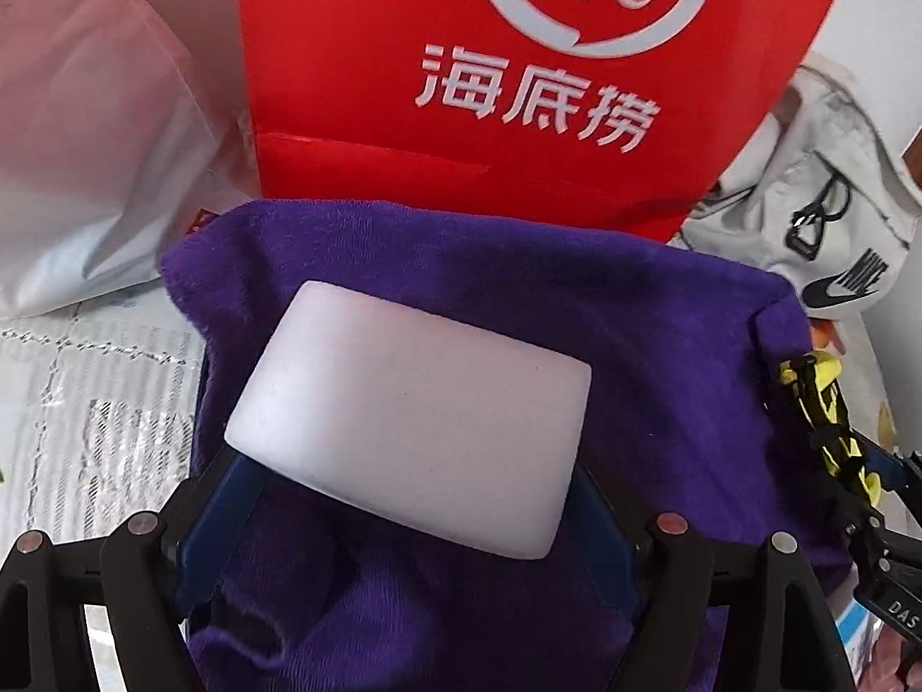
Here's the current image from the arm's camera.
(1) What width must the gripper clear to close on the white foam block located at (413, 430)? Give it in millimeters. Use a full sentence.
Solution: The estimated width of the white foam block located at (413, 430) is 46 mm.
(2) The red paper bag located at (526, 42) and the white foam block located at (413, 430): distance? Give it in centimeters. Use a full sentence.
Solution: Taking depth into account, the red paper bag located at (526, 42) and the white foam block located at (413, 430) are 12.7 cm apart.
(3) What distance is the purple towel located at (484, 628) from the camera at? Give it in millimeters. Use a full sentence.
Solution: The depth of the purple towel located at (484, 628) is 124 mm.
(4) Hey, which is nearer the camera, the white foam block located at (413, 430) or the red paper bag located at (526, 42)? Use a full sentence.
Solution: Between the white foam block located at (413, 430) and the red paper bag located at (526, 42), the one more in the foreground is the white foam block.
